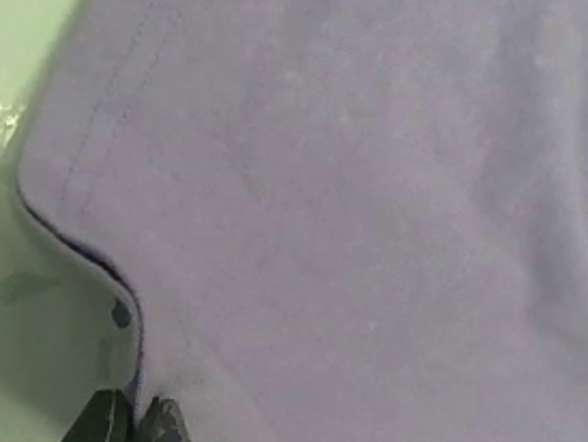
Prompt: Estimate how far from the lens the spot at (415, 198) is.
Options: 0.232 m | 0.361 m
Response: 0.232 m

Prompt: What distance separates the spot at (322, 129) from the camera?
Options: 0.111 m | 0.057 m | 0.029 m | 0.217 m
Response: 0.217 m

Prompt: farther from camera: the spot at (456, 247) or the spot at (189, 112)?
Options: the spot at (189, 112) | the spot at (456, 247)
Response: the spot at (456, 247)

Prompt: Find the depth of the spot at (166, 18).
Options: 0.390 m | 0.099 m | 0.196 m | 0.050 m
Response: 0.196 m

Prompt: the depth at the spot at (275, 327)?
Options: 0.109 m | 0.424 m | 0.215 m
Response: 0.215 m

